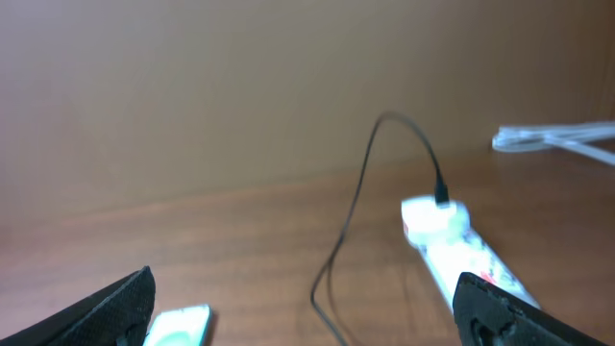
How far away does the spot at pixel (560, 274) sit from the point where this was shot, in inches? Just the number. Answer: 12.2
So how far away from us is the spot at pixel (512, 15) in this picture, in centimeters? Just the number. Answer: 51.4
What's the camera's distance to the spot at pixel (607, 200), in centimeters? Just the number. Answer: 39.6
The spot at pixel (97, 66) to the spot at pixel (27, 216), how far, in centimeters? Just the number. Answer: 42.8
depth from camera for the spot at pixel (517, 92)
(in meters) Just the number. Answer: 0.563
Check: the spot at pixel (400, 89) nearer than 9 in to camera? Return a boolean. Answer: False
